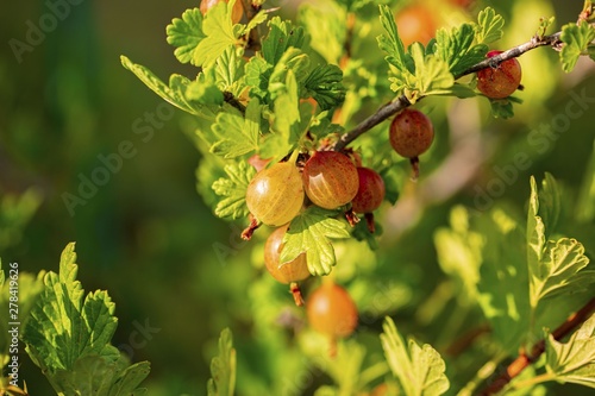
1. Find the real distance, not the image one, between the cluster of gooseberries at 304,192 and the gooseberry leaf at 77,337. I need it in cm. Reply in plain English.
About 7.1 cm apart.
2. At what distance from the camera does the spot at 539,278 appear in cm? Reply in plain English.
About 27.5 cm from the camera.
3. Estimate the camera's range to the ripe gooseberry at 285,268. I need it in cm. Reply in plain English.
Depth: 25.9 cm.
